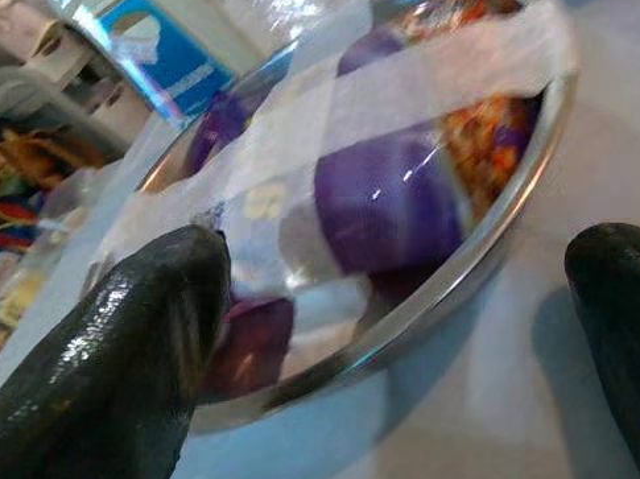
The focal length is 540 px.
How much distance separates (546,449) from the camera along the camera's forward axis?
0.274ft

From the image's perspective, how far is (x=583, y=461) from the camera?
79 millimetres

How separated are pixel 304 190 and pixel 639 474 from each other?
79 millimetres

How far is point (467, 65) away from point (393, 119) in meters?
0.02

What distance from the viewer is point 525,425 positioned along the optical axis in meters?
0.09

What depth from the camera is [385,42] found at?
0.14 meters

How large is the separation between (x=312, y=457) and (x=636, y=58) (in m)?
0.12

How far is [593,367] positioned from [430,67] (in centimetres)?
7.1

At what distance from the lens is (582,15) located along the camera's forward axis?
0.15 m

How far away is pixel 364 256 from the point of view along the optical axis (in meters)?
0.11

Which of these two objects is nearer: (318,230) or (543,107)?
(543,107)

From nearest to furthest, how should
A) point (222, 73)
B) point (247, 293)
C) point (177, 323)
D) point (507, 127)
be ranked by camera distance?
1. point (177, 323)
2. point (507, 127)
3. point (247, 293)
4. point (222, 73)

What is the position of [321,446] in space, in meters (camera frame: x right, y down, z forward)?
(0.000, 0.043, 0.113)

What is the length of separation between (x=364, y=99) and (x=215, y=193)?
0.156ft

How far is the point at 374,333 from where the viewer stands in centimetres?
8.1

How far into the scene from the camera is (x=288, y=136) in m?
0.13

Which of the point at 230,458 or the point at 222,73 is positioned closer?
the point at 230,458

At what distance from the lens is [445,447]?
0.10 metres

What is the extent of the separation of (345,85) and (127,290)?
0.270 feet

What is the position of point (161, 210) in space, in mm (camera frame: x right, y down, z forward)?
(-50, -9, 170)

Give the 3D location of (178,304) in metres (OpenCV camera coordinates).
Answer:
(-0.020, 0.009, 0.077)

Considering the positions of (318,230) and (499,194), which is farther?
(318,230)

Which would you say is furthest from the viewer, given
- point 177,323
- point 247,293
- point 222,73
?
point 222,73
